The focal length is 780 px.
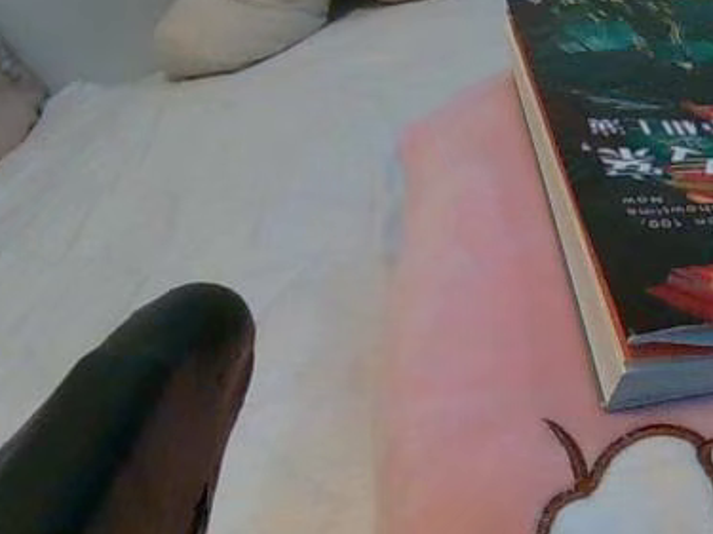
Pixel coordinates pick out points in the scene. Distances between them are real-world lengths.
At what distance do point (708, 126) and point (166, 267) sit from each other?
0.43 m

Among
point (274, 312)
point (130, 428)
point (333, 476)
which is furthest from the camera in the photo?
point (274, 312)

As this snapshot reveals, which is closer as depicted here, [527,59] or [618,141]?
[618,141]

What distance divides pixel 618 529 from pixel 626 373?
3.0cm

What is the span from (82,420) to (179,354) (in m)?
0.01

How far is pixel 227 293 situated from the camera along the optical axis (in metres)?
0.10

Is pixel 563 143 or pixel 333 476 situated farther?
pixel 333 476

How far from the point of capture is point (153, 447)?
74 millimetres

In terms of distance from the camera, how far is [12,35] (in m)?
1.21

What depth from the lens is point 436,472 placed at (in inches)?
6.58

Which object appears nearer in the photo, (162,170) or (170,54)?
(162,170)

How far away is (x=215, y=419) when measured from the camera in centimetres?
9.3

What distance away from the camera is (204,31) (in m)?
0.99

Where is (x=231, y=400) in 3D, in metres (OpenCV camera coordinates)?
(-0.015, 0.017, 0.100)

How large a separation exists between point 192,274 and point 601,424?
0.43 meters

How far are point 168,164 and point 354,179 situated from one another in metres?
0.25

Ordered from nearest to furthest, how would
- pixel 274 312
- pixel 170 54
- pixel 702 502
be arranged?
pixel 702 502, pixel 274 312, pixel 170 54

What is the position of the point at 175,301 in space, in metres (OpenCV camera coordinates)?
(-0.021, 0.004, 0.097)

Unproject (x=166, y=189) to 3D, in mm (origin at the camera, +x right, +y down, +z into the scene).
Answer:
(-166, -69, 715)

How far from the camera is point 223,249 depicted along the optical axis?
0.57m

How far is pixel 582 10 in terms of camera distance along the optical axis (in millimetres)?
291

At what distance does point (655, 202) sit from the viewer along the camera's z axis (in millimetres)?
183
